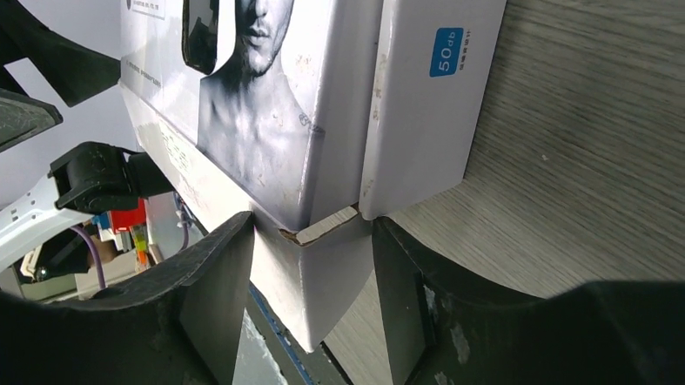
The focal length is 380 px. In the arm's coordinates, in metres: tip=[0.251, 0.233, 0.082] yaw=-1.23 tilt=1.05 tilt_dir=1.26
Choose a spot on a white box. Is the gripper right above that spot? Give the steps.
White box: pixel (445, 1)
Spot straight below the gripper: (310, 219)
Offset right in the image ≈ 0.033 m
Offset up in the image ≈ 0.078 m
Image right, in the arm's axes = (cos(yaw), sin(yaw)) = (cos(-1.23), sin(-1.23)) = (0.334, -0.942)
Image up, in the arm's axes = (-sin(yaw), cos(yaw)) = (0.942, 0.334)
Move = offset right × image right + offset up × image up = 0.033 × (0.334, -0.942) + 0.078 × (0.942, 0.334) = (0.084, -0.005) m
Goal = tip + move = (0.251, 0.233) + (0.084, -0.005) = (0.335, 0.228) m
Distance to move = √(0.084² + (-0.005)²) = 0.084 m
Lined up (within 0.02 m)? 0.084 ≥ 0.02, so no
